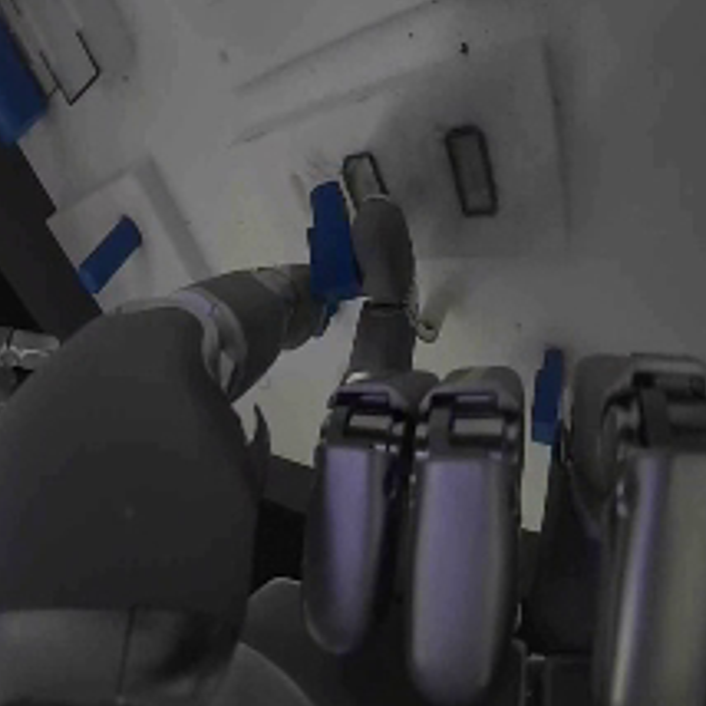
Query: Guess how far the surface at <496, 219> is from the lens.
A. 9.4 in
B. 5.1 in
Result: B
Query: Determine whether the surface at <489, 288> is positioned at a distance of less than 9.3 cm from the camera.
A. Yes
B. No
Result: B
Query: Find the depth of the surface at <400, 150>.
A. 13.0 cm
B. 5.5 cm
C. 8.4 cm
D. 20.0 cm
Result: A
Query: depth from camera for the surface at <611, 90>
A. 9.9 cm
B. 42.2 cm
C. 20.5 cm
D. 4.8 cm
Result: A
